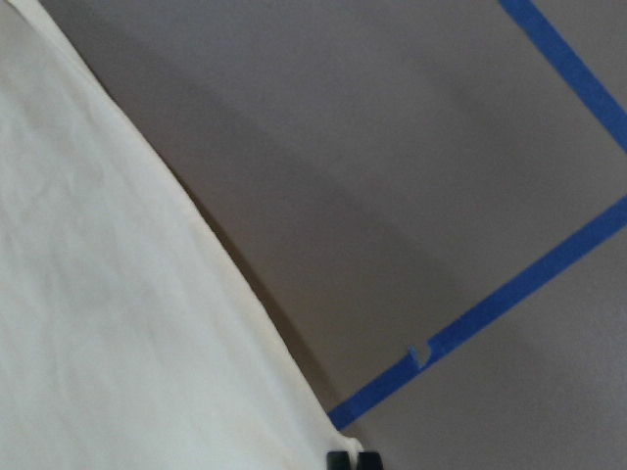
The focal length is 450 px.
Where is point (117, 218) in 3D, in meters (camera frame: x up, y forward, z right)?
(0.007, 0.217, -0.094)

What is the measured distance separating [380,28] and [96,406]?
0.733 ft

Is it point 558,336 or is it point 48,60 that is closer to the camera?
point 558,336

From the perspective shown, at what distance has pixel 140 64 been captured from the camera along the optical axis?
0.708 ft

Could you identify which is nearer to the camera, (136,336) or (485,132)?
(485,132)

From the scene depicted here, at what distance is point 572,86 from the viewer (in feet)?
0.617

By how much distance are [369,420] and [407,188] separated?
0.351 feet

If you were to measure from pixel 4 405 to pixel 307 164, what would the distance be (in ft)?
0.652

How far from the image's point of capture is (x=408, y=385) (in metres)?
0.204

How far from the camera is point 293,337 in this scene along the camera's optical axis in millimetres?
211

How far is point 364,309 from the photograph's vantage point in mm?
206

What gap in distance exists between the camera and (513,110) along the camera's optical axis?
192 mm

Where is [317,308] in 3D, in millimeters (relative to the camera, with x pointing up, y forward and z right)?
(-35, 209, 1)

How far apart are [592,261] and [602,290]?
13 millimetres

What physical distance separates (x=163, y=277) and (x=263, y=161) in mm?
72

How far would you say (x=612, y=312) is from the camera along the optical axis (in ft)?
0.623

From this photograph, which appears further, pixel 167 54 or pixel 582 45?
pixel 167 54

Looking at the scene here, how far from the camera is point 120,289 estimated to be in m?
0.218

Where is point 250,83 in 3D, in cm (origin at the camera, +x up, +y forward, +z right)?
(6.9, 20.9, -3.0)

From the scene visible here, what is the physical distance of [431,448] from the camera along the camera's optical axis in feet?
0.668

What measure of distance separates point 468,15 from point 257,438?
199 millimetres
